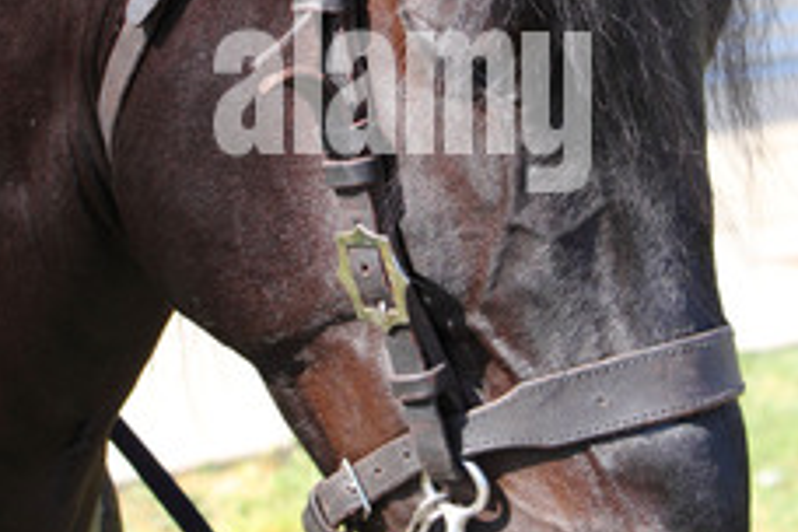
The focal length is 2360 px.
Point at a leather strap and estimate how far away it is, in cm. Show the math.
Position in the image: (547, 418)
Edge pixels: (306, 509), (736, 355)
Apparent size = √((736 - 306)² + (509 - 355)²) = 457 px
Real size ≈ 21.0 cm
Distance = focal length · real size / apparent size = 2360 · 21.0 / 457 = 108.4 cm
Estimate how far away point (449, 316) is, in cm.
110.5
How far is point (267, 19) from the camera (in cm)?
112.7
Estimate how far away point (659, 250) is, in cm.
108.8
